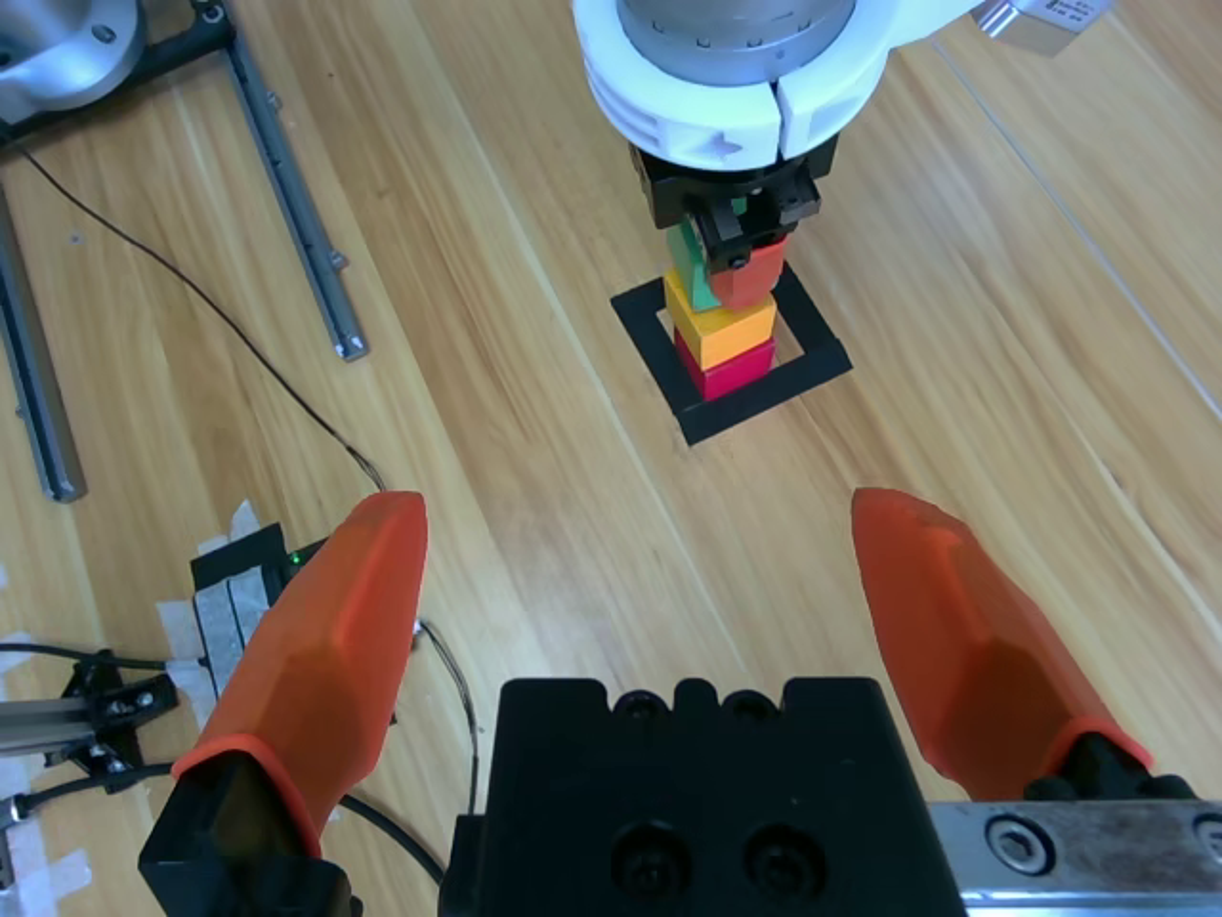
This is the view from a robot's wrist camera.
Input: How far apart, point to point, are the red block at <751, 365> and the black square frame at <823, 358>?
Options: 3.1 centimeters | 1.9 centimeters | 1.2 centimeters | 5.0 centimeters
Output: 5.0 centimeters
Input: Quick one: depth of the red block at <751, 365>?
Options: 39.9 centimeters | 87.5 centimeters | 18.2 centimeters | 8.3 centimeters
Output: 39.9 centimeters
